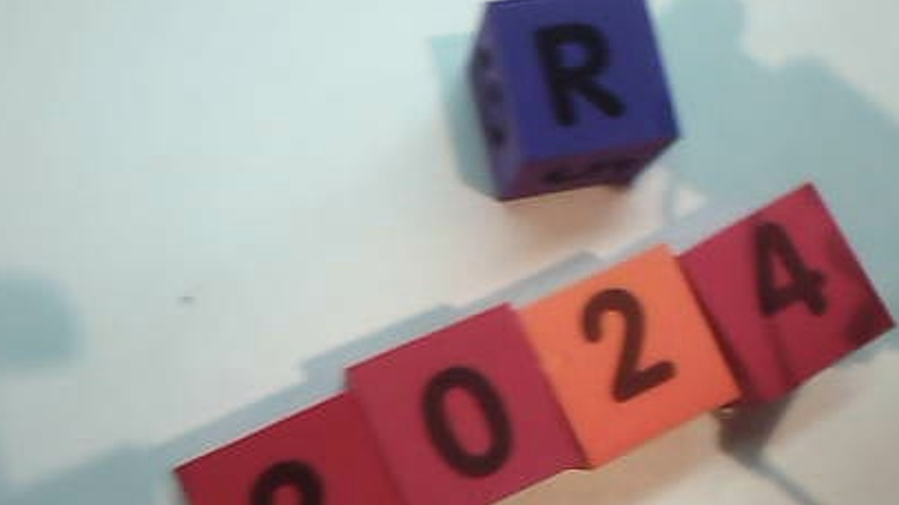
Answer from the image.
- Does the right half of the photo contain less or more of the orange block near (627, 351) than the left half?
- More.
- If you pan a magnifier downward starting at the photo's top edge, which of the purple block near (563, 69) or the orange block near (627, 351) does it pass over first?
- The purple block.
